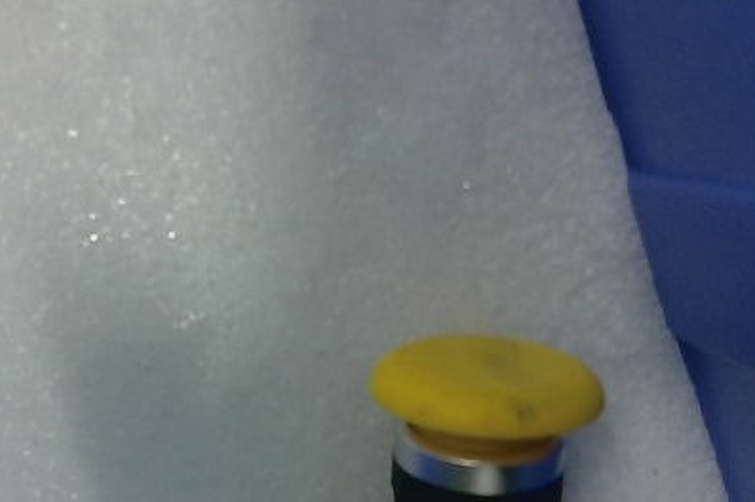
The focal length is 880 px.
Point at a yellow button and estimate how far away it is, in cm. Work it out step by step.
Position in the image: (485, 386)
Edge pixels: (371, 376), (604, 399)
Size in pixels = √((604 − 371)² + (399 − 376)²) = 234 px
Physical size ≈ 3.8 cm
Depth = focal length × physical size / size in pixels = 880 × 3.8 / 234 = 14.3 cm
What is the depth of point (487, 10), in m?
0.154
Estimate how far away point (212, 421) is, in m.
0.167
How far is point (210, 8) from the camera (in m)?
0.152
